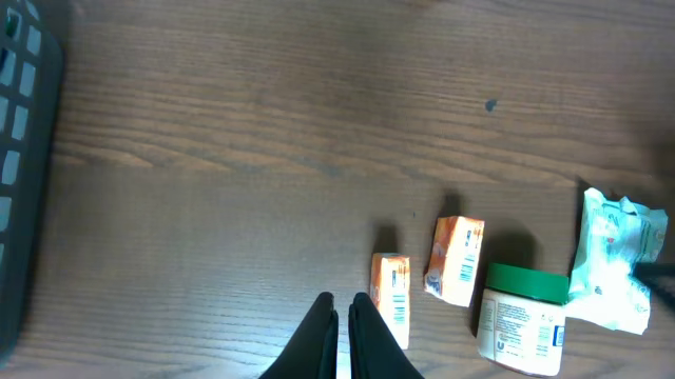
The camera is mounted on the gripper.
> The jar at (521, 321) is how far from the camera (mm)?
280 millimeters
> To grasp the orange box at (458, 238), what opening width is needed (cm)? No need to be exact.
4 centimeters
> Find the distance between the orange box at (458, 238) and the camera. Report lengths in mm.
293 millimeters
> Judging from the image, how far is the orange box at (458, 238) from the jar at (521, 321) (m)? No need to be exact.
0.08 meters
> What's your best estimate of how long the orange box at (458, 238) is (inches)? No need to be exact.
3 inches
